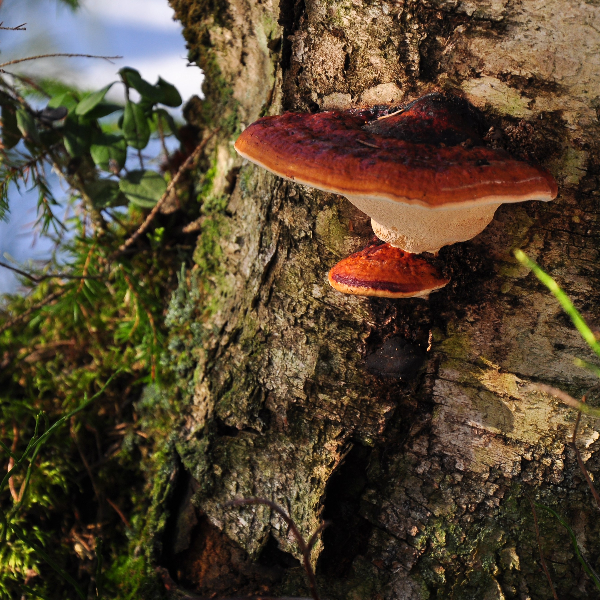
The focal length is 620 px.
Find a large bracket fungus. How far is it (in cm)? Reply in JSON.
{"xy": [400, 169], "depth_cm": 26.3}
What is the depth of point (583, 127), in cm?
30.8
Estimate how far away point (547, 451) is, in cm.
35.7
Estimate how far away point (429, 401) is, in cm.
37.5
